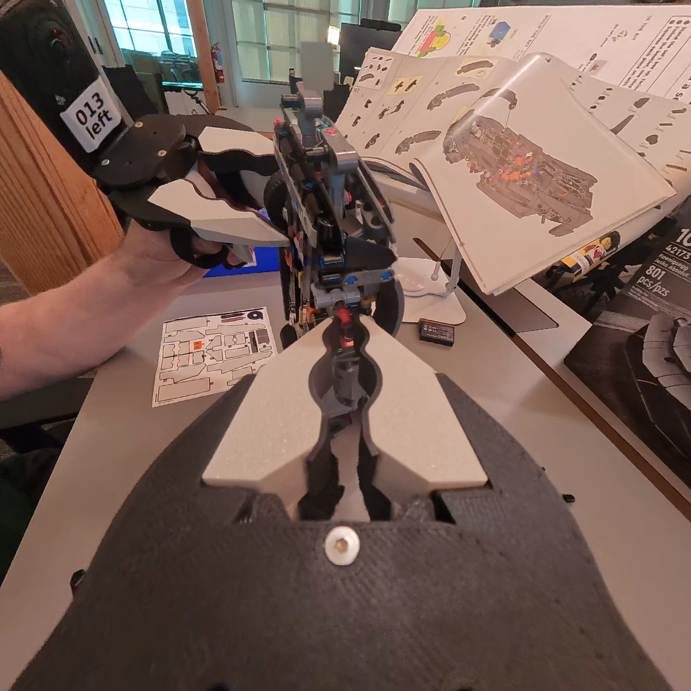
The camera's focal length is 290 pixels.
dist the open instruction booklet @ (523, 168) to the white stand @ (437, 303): 22.6 centimeters
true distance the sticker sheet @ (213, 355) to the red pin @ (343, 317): 31.4 centimeters
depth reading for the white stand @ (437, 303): 51.9 centimeters
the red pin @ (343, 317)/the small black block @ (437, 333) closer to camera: The red pin
